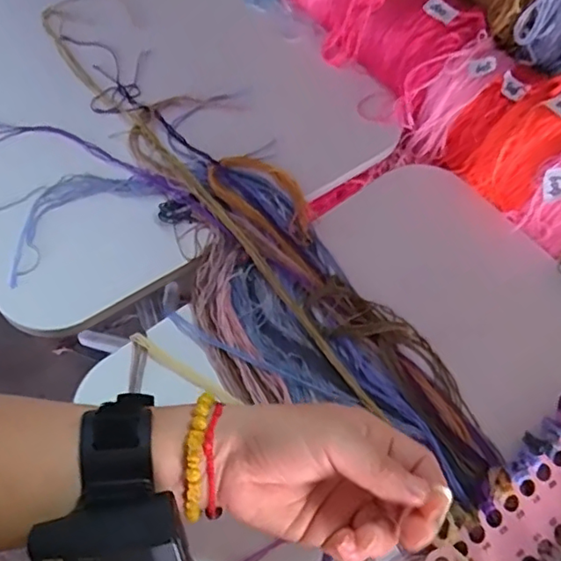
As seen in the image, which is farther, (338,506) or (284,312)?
(284,312)

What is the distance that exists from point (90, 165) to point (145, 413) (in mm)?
262

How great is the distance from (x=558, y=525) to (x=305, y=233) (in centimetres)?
27.1

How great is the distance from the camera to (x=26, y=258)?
0.45 meters

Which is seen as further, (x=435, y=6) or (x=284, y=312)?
(x=435, y=6)

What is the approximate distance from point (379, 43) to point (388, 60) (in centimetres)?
1.7

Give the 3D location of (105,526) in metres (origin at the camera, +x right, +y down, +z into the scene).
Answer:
(-0.081, 0.114, 0.259)

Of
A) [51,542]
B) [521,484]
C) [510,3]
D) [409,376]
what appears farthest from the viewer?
[510,3]

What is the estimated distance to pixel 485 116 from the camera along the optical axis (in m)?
0.49

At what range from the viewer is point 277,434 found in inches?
11.08

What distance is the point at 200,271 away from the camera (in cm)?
45.0

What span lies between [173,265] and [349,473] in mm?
234

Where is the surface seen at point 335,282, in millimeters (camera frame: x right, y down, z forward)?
(40, 4, 448)

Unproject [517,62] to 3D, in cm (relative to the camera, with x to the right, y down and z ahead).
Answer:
(18.9, -17.1, 51.0)

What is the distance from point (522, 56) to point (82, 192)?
0.37 meters

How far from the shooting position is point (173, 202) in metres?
0.47

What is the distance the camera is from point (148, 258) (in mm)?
450

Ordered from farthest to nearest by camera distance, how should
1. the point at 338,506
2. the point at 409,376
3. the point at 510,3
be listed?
1. the point at 510,3
2. the point at 409,376
3. the point at 338,506

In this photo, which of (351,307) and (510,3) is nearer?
(351,307)

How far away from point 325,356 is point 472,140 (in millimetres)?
220

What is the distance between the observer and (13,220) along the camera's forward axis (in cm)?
46.3

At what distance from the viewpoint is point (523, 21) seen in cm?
48.7

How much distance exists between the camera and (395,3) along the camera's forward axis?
52.5 centimetres
